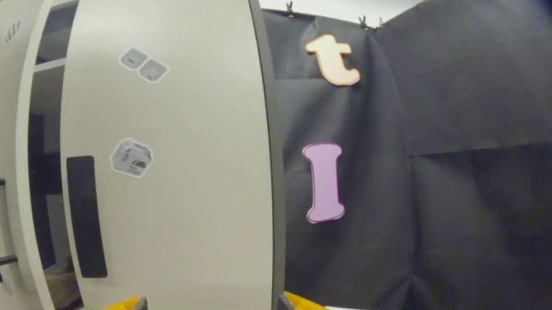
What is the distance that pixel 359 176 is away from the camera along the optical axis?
964mm

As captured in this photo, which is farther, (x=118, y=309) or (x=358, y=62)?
(x=358, y=62)

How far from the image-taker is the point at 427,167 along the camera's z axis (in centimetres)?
94.6

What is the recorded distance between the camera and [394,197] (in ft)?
3.210

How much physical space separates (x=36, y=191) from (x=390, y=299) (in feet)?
4.469

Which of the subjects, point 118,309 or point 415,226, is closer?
point 118,309

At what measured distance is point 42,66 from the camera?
303mm

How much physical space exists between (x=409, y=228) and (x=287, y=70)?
2.716 ft

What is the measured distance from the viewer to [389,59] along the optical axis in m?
1.016

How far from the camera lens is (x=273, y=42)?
961mm

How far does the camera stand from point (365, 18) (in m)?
1.044

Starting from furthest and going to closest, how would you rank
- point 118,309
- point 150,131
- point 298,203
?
point 298,203 > point 150,131 > point 118,309

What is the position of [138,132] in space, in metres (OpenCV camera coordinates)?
(-0.148, -0.033, 0.269)

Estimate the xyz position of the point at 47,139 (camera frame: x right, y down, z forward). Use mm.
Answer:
(-561, -71, 505)

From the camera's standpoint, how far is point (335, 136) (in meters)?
0.958

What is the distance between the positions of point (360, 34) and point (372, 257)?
102.6 cm

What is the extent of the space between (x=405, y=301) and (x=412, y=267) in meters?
0.191
